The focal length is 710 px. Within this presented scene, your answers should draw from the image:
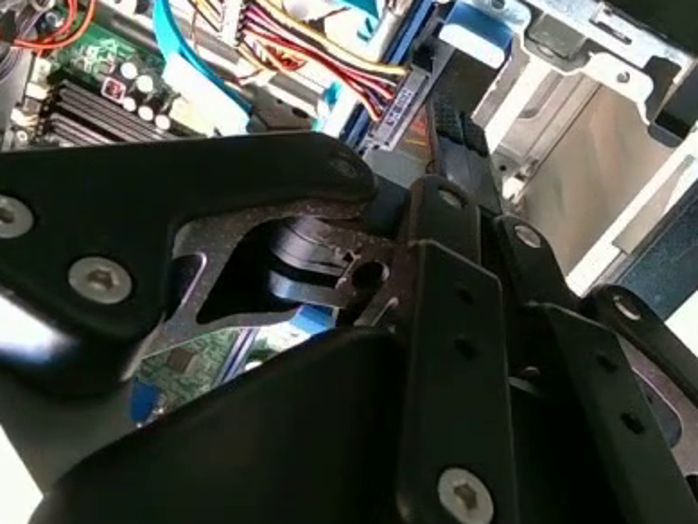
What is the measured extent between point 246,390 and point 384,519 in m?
0.020

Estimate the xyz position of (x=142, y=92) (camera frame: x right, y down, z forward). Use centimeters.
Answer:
(-10.1, -8.4, 35.1)

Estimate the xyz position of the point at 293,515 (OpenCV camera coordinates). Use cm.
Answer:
(-0.5, 2.3, 6.6)

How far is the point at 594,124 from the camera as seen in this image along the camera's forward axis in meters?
0.301

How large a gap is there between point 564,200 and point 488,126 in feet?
0.410

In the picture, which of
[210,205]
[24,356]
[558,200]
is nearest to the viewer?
[24,356]

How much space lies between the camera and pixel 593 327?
0.103m

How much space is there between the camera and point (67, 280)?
7.3 cm

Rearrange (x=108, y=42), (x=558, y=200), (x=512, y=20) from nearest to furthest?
1. (x=512, y=20)
2. (x=558, y=200)
3. (x=108, y=42)

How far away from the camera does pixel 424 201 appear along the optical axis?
4.76 inches

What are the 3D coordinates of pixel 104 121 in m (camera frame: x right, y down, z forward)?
(-0.123, -0.072, 0.362)

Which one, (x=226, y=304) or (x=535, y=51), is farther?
(x=535, y=51)

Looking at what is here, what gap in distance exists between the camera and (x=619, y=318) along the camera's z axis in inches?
4.60

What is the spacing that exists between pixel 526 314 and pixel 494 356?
24mm

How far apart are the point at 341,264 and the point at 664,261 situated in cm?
10.2

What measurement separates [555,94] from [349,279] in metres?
0.249

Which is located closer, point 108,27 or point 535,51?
point 535,51

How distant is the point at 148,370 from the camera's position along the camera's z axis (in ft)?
1.554

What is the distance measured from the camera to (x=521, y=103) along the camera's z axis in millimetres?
180

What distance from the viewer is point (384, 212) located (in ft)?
0.394

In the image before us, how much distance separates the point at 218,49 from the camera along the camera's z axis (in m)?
0.344

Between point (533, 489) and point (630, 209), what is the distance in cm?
11.6

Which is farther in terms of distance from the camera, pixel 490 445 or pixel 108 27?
pixel 108 27
